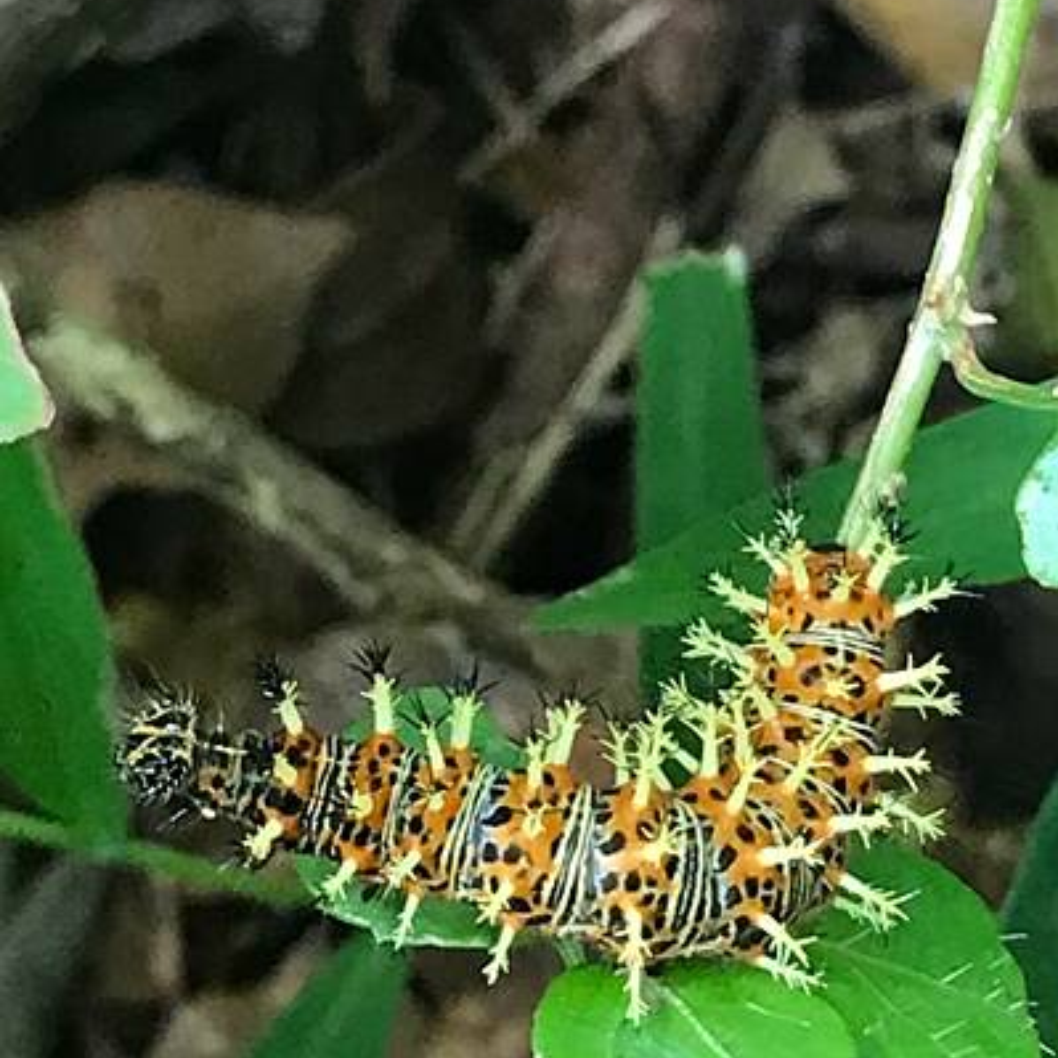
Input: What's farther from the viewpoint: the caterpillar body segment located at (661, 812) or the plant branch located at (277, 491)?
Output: The plant branch
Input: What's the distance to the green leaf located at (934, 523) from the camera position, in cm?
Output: 18.3 cm
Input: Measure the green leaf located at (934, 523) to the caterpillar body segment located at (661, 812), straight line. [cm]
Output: 3.4 cm
